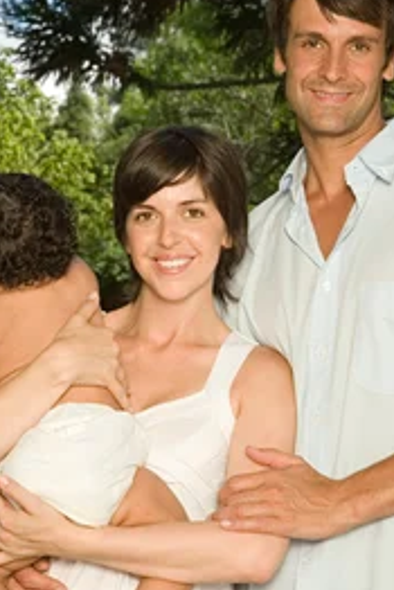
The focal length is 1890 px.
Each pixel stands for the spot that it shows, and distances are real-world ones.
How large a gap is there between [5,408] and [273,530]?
1.16 feet

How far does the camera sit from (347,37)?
250cm

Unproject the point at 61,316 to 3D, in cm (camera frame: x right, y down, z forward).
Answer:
(-17, 3, 246)

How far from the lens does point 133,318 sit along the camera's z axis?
248 centimetres

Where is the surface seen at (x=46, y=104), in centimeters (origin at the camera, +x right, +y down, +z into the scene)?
(-199, -251, 2500)

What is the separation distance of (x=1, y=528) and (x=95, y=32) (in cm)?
1224

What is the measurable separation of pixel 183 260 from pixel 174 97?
89.9 ft

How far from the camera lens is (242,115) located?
27153 millimetres

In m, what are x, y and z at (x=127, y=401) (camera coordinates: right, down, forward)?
(-0.09, 0.13, 2.33)

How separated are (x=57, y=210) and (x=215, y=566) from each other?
20.7 inches

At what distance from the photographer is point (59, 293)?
97.2 inches

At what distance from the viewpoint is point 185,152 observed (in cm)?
239

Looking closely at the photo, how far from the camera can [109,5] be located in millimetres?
13929

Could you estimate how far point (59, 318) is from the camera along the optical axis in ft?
8.05

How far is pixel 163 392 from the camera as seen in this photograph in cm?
236

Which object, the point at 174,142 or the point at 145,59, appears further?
the point at 145,59

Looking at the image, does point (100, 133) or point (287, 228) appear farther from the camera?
point (100, 133)

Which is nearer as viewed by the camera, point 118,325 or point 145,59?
point 118,325

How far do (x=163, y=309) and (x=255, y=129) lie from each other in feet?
78.4

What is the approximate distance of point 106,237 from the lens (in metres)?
22.8

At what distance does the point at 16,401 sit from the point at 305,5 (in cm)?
68
